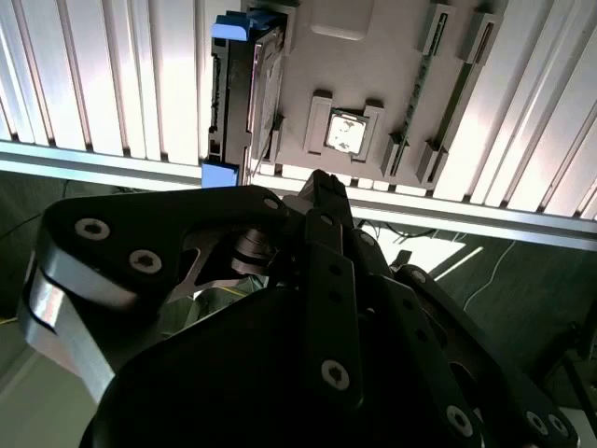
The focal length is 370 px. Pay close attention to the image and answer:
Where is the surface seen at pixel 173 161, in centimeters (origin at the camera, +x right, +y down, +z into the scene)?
(-13.0, -6.3, 38.8)

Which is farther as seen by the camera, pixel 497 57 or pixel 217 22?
pixel 497 57

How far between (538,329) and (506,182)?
1.648 metres

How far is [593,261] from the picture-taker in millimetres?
1450

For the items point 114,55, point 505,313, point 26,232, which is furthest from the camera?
point 505,313

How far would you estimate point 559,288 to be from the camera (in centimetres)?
152.2

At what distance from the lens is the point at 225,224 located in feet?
0.326

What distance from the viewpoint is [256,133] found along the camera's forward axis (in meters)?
0.226

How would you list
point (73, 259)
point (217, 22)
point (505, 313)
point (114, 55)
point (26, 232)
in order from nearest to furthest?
point (73, 259) < point (217, 22) < point (114, 55) < point (26, 232) < point (505, 313)

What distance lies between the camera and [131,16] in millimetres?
315

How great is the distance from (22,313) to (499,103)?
375 mm

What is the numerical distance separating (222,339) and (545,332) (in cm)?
202.2

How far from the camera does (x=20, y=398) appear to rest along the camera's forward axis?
1568mm

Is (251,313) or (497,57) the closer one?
(251,313)

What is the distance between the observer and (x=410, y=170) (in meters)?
0.365

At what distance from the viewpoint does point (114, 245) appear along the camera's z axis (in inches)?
2.90

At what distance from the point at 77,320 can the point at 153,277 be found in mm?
17

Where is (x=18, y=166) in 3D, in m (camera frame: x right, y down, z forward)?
(-0.305, -0.061, 0.399)

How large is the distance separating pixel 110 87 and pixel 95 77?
0.049 feet

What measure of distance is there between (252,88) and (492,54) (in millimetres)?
237

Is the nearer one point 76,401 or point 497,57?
point 497,57

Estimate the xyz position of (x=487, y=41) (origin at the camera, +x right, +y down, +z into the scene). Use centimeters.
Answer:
(14.9, -14.1, 28.6)

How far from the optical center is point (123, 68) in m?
0.339
